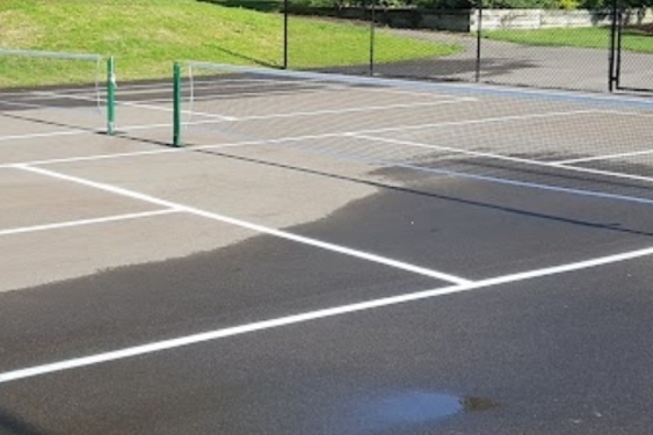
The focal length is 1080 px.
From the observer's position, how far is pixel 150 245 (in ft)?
30.0

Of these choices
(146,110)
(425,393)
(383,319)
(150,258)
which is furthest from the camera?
(146,110)

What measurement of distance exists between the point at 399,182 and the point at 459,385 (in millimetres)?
6489

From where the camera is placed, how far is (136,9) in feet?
114

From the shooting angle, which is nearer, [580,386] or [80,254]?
[580,386]

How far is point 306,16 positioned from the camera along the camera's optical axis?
148 feet

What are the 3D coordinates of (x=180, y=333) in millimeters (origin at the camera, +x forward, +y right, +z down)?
(6812, -921, 728)

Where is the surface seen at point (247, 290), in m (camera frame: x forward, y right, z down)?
(7.81, -0.57, 0.52)

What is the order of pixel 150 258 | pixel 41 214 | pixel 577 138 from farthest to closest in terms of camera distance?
pixel 577 138 > pixel 41 214 > pixel 150 258

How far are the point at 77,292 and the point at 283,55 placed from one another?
2352 cm

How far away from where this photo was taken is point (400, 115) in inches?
761

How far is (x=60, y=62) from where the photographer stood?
28340mm

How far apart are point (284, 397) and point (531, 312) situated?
2.34 metres

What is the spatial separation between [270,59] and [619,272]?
77.2 feet

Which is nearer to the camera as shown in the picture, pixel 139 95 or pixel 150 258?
pixel 150 258

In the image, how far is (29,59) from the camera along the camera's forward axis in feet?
91.5

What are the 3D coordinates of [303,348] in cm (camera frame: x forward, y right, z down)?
(657, -14, 78)

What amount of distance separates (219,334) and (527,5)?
37485 mm

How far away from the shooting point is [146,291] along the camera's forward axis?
7751 millimetres

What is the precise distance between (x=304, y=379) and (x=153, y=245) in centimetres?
346

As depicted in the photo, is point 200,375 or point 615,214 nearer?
point 200,375

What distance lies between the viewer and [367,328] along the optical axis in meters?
6.99

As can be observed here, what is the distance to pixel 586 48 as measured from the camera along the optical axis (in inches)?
1367
